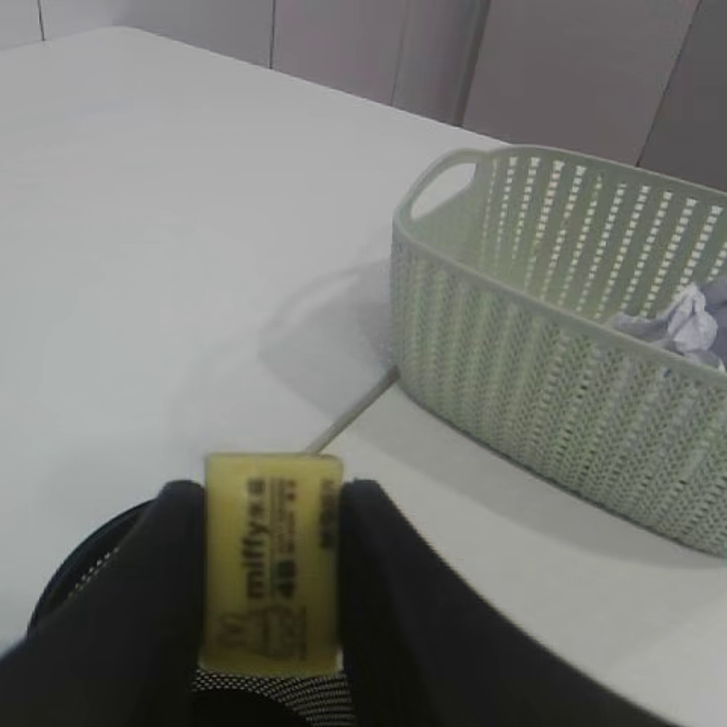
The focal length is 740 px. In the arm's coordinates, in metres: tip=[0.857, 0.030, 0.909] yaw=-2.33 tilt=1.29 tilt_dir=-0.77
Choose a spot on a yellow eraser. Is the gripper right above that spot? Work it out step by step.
Yellow eraser: pixel (273, 583)
Where the gripper would land: (272, 535)
Offset right in the image ≈ 0.000 m
Offset up in the image ≈ -0.011 m
Image right, in the arm's axes = (cos(yaw), sin(yaw)) = (cos(-2.33), sin(-2.33)) = (-0.688, -0.725)
Image up, in the arm's axes = (-sin(yaw), cos(yaw)) = (0.725, -0.688)
Move = offset right * image right + offset up * image up = 0.000 * (-0.688, -0.725) + (-0.011) * (0.725, -0.688) = (-0.008, 0.008) m
Goal = tip + move = (0.857, 0.030) + (-0.008, 0.008) = (0.849, 0.038) m
Distance to move = sqrt((-0.008)^2 + 0.008^2) = 0.011 m
Lined up (within 0.02 m)? 0.011 < 0.02, so yes
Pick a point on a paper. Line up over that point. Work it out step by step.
Paper: pixel (688, 323)
Where the gripper would land: (272, 535)
Offset right in the image ≈ 0.178 m
Offset up in the image ≈ 0.176 m
Image right, in the arm's axes = (cos(yaw), sin(yaw)) = (cos(-2.33), sin(-2.33)) = (-0.688, -0.725)
Image up, in the arm's axes = (-sin(yaw), cos(yaw)) = (0.725, -0.688)
Move = offset right * image right + offset up * image up = 0.178 * (-0.688, -0.725) + 0.176 * (0.725, -0.688) = (0.005, -0.250) m
Goal = tip + move = (0.857, 0.030) + (0.005, -0.250) = (0.862, -0.220) m
Distance to move = sqrt(0.005^2 + (-0.250)^2) = 0.250 m
Lined up already (within 0.02 m)? 0.250 >= 0.02, so no
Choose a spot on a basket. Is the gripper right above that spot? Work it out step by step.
Basket: pixel (559, 365)
Where the gripper would land: (272, 535)
Offset right in the image ≈ 0.120 m
Offset up in the image ≈ 0.152 m
Image right, in the arm's axes = (cos(yaw), sin(yaw)) = (cos(-2.33), sin(-2.33)) = (-0.688, -0.725)
Image up, in the arm's axes = (-sin(yaw), cos(yaw)) = (0.725, -0.688)
Move = offset right * image right + offset up * image up = 0.120 * (-0.688, -0.725) + 0.152 * (0.725, -0.688) = (0.028, -0.192) m
Goal = tip + move = (0.857, 0.030) + (0.028, -0.192) = (0.885, -0.162) m
Distance to move = sqrt(0.028^2 + (-0.192)^2) = 0.194 m
Lined up (within 0.02 m)? 0.194 >= 0.02, so no
